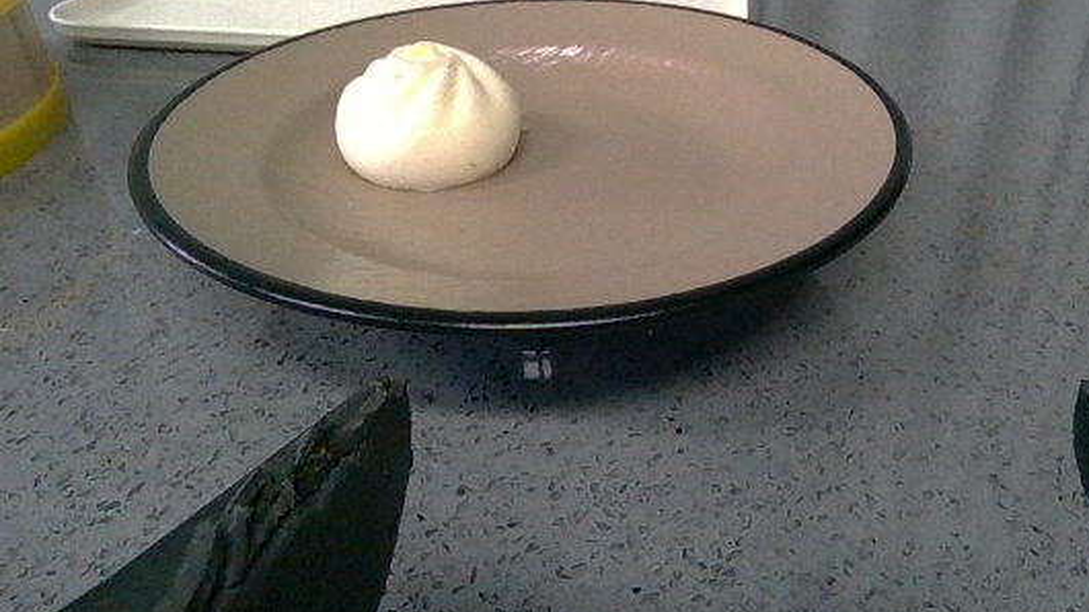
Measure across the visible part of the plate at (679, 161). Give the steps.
Real size ~ 20.2 cm
Edges: (128, 170), (909, 170)
Apparent size = 909 - 128 = 781 px
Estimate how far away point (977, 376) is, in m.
0.22
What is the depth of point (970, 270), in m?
0.27
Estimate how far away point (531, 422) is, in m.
0.20
